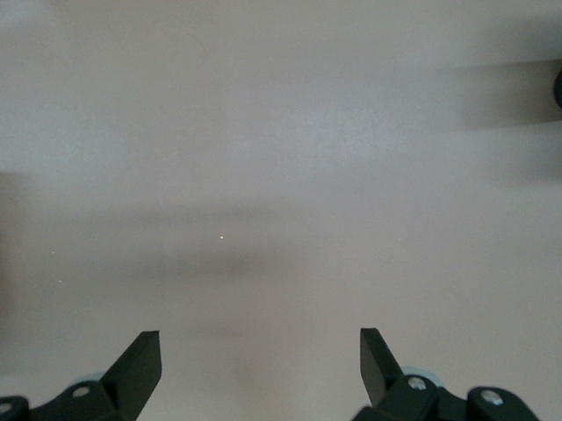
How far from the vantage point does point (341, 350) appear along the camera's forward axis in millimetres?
619

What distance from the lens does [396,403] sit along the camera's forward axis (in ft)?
0.317

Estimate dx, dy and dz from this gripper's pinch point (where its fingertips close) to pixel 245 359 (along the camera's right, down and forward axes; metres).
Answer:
(-0.059, 0.214, 0.464)

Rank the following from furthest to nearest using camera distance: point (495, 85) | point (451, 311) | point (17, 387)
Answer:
point (17, 387) → point (451, 311) → point (495, 85)

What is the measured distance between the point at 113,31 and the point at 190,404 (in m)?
0.682

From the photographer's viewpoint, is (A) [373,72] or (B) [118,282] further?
(B) [118,282]

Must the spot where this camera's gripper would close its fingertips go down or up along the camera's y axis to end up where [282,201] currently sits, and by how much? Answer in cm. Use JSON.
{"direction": "up", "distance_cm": 7.8}

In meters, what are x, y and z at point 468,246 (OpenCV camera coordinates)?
(0.320, 0.061, 0.583)

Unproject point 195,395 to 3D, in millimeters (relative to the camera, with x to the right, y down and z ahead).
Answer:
(-167, 350, 642)

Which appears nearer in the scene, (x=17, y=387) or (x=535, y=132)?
(x=535, y=132)

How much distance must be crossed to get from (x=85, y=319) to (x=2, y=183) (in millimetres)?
284

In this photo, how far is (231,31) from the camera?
1.794 feet

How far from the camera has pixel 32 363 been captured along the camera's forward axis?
2.116 feet

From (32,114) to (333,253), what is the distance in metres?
0.571

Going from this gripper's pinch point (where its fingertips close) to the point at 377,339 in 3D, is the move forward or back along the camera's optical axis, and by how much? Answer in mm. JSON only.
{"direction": "back", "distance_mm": 29}

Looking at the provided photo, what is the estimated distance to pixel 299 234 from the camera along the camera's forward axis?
0.591m

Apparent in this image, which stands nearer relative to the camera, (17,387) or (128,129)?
(128,129)

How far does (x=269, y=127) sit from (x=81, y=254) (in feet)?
1.339

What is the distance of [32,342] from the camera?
638 millimetres

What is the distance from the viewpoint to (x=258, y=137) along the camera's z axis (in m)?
0.570

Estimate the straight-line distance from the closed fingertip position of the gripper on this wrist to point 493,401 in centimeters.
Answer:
9.9

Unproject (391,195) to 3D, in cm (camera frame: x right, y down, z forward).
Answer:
(18.3, -2.8, 57.6)

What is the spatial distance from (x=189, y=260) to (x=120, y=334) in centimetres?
19.8

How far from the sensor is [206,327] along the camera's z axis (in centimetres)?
62.2

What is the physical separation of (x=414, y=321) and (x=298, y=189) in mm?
316

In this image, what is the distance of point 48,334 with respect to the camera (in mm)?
635

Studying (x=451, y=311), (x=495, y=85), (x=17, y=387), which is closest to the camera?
(x=495, y=85)
